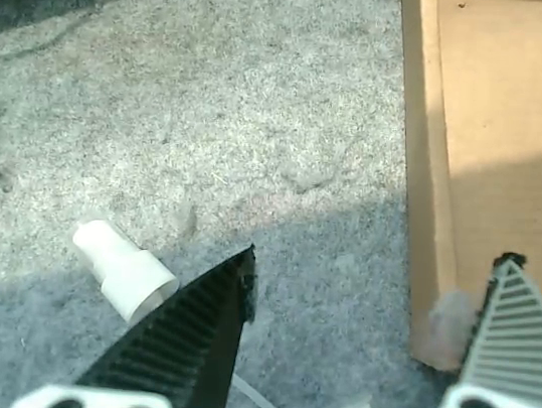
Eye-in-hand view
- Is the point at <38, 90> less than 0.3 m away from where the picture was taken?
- Yes.
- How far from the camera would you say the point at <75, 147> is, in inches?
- Looks like 8 in.
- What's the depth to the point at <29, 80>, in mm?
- The camera is 200 mm from the point at <29, 80>.
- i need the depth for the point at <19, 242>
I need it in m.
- It's 0.18 m away.
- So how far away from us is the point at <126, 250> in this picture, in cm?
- Around 16 cm.
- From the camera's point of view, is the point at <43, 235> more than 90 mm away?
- Yes.
